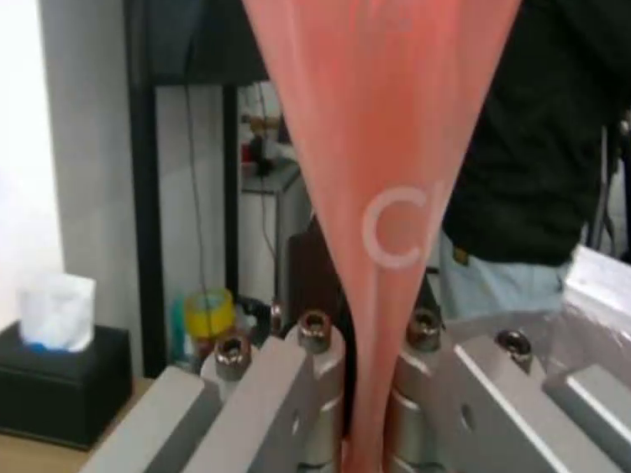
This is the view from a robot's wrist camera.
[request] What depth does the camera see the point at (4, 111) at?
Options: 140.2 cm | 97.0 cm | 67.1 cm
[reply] 67.1 cm
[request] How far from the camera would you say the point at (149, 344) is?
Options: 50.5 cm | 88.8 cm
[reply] 88.8 cm
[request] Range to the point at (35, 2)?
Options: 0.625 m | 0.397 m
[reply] 0.625 m
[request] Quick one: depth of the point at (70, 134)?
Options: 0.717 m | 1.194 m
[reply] 0.717 m
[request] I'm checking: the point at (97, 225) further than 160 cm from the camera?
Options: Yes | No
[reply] No
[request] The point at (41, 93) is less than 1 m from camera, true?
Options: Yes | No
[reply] Yes
